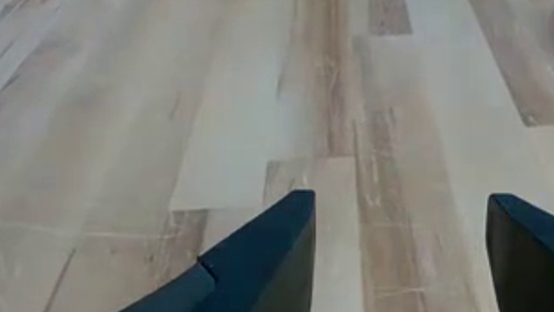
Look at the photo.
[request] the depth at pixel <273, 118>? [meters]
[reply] 0.326 m
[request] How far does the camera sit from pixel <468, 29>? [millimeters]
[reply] 376 mm
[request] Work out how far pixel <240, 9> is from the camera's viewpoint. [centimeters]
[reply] 43.9 cm
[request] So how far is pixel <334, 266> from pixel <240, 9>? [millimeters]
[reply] 256 mm
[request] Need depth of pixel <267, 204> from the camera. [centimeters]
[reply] 27.5 cm
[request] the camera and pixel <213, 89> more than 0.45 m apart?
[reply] no
